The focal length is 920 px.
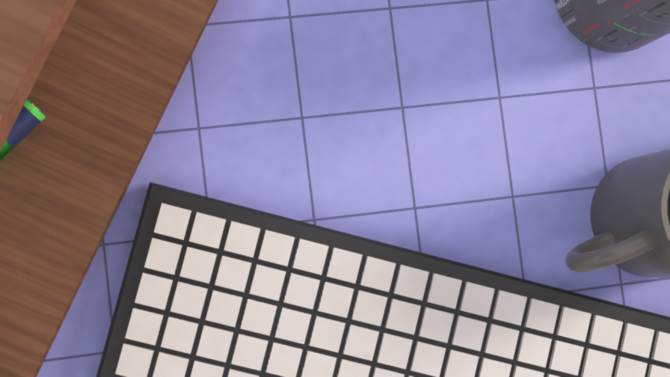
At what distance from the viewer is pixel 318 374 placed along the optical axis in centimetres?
49.1

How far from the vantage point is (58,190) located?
486 mm

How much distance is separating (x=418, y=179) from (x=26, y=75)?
324mm

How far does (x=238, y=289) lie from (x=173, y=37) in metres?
0.14

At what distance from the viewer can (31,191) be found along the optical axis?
1.588 feet

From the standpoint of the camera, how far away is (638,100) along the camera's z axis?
0.54 m

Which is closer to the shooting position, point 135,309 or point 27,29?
point 27,29

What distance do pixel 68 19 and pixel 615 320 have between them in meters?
0.34

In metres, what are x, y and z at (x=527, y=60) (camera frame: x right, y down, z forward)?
(0.112, -0.075, 0.536)

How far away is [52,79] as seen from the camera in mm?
490

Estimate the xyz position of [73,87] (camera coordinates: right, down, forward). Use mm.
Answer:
(-139, -54, 491)

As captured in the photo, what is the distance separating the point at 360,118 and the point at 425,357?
0.14 meters

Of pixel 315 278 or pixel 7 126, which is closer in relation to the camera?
pixel 7 126

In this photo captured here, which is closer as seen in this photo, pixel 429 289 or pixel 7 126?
pixel 7 126

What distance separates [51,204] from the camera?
0.48 metres

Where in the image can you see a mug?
(627, 215)

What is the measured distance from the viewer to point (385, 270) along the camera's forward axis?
50.0cm

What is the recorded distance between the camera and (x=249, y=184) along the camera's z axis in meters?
0.51
